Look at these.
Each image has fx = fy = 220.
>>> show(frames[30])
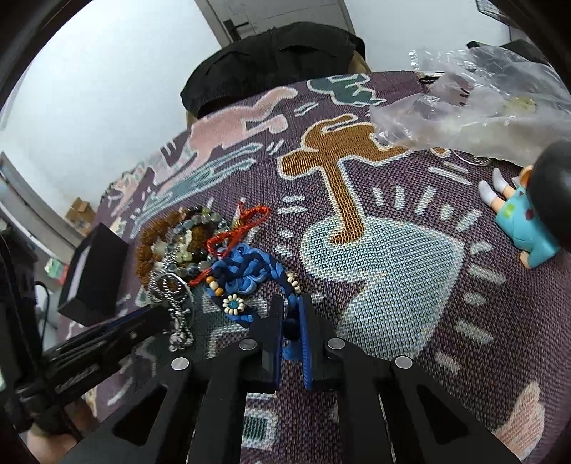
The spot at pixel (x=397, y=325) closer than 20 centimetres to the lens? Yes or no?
yes
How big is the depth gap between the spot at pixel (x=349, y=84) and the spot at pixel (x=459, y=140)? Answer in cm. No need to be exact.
16
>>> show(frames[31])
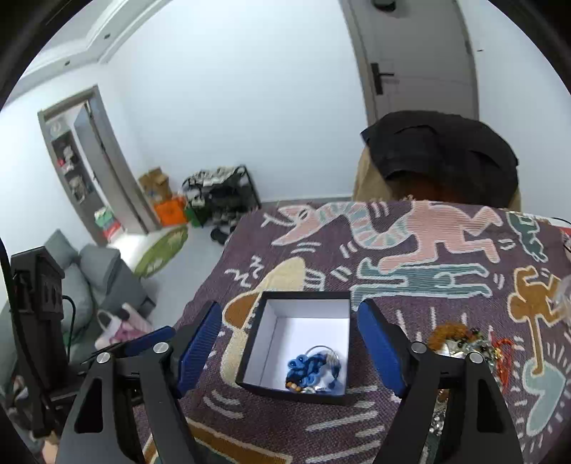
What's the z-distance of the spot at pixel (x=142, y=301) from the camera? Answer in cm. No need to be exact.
129
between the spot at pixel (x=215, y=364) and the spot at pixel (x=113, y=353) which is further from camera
spot at pixel (x=215, y=364)
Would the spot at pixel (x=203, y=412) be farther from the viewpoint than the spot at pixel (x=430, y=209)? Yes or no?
no
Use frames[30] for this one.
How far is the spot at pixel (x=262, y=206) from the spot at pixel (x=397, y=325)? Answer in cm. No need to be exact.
14
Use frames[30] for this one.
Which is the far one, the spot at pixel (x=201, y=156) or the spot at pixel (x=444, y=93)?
spot at pixel (x=201, y=156)
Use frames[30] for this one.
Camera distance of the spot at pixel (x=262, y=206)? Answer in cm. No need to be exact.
19
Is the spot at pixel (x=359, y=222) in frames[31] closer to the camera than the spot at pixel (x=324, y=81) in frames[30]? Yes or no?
no
